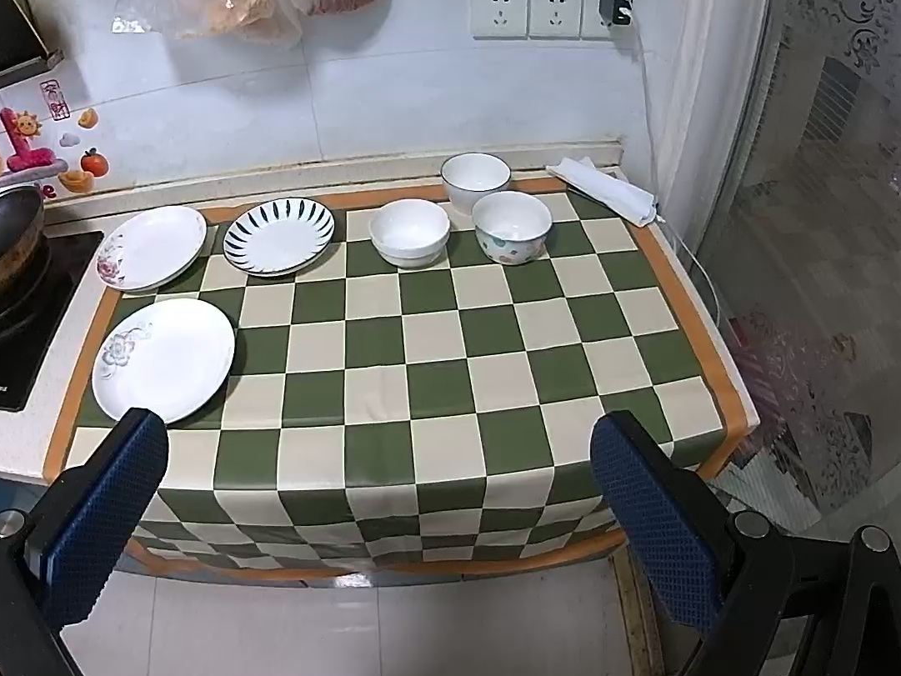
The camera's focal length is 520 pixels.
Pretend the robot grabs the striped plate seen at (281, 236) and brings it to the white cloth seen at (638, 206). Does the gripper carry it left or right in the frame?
Right.
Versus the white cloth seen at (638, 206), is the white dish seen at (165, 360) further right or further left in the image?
Left.
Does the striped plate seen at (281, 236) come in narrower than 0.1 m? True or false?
False.
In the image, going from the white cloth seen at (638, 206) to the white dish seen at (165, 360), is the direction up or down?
Down.
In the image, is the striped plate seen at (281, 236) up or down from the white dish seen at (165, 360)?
Up.
